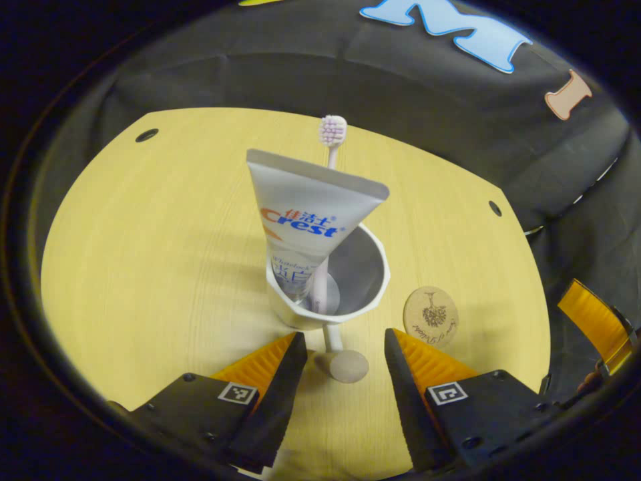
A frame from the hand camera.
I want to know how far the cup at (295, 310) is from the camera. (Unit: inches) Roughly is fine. about 5 in
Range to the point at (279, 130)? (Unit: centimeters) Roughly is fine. about 39 cm
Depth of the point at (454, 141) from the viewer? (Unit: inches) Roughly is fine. about 17 in
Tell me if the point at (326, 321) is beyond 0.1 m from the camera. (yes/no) yes
